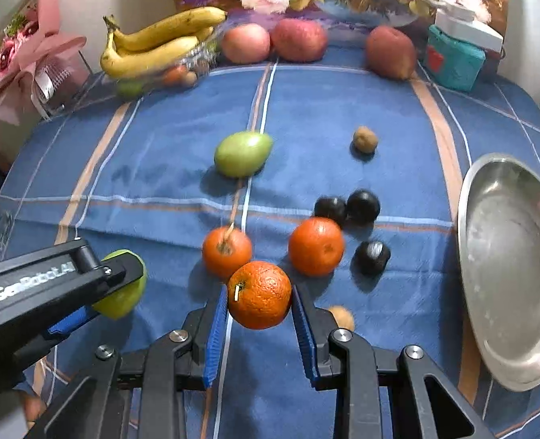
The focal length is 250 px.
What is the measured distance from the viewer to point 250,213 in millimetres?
203

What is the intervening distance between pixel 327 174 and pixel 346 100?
0.110 metres

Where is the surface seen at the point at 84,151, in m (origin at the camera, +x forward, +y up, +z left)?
(0.282, 0.105, 0.277)

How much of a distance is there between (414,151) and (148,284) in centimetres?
28.0

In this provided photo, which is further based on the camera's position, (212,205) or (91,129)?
(91,129)

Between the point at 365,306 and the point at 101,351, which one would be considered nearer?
the point at 101,351

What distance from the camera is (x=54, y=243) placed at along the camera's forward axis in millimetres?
217

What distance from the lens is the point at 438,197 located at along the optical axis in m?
0.190

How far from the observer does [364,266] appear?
0.166 meters

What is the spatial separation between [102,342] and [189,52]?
1.141 feet

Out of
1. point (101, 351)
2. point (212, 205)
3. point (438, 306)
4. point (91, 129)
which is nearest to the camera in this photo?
point (101, 351)

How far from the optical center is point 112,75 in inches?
10.60

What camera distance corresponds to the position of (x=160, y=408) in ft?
0.142

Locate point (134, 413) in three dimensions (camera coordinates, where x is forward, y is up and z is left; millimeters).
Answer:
(127, -154, 105)

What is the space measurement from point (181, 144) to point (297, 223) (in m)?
0.155

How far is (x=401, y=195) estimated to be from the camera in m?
0.196

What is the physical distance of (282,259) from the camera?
7.30 inches

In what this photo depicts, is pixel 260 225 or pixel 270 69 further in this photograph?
pixel 270 69

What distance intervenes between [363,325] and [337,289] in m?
0.033

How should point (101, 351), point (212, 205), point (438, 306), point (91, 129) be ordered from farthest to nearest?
point (91, 129), point (212, 205), point (438, 306), point (101, 351)

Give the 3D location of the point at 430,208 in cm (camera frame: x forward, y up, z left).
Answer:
(18.7, 1.1, -14.4)

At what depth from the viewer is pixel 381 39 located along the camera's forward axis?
0.753ft

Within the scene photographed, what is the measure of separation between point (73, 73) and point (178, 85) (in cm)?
34.3
